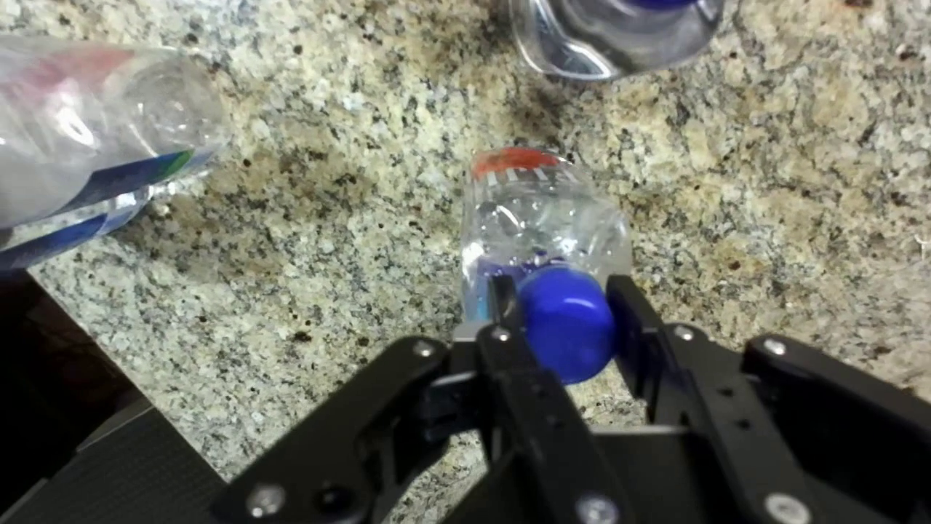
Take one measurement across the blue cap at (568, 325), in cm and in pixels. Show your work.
Physical span ≈ 3.4 cm
Edge pixels: (549, 267), (586, 379)
Span in pixels = √((586 - 549)² + (379 - 267)²) = 118 px
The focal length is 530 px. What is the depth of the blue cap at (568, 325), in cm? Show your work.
Depth = focal length × physical span / span in pixels = 530 × 3.4 / 118 = 15.3 cm
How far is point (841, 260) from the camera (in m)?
0.334
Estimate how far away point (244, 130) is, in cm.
31.9
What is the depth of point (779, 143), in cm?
31.1
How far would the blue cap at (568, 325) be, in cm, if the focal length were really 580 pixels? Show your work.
Depth = focal length × physical span / span in pixels = 580 × 3.4 / 118 = 16.7 cm
